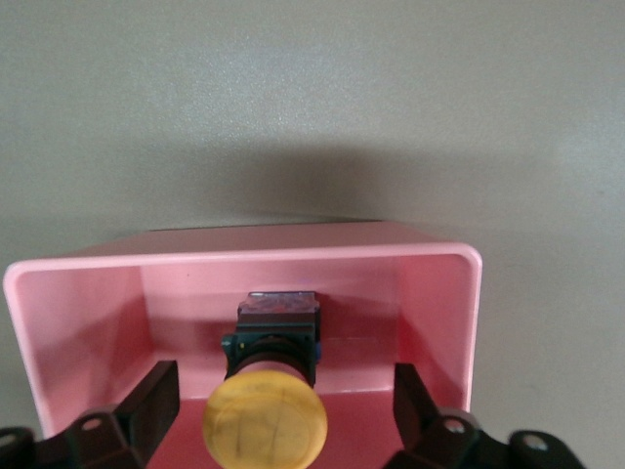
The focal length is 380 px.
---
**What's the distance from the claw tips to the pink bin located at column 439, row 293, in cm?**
7.3 cm.

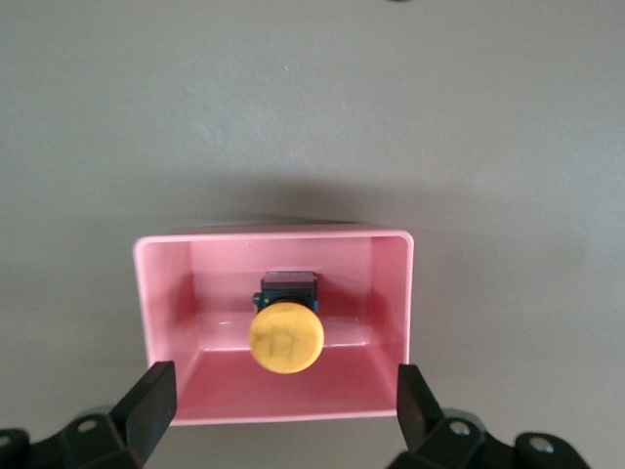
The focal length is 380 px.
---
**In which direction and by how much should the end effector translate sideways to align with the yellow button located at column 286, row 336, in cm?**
0.3 cm left.

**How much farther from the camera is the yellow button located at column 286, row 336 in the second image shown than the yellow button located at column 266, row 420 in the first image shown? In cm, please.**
8.1 cm.

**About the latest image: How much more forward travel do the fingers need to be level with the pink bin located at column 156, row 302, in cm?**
4.4 cm.

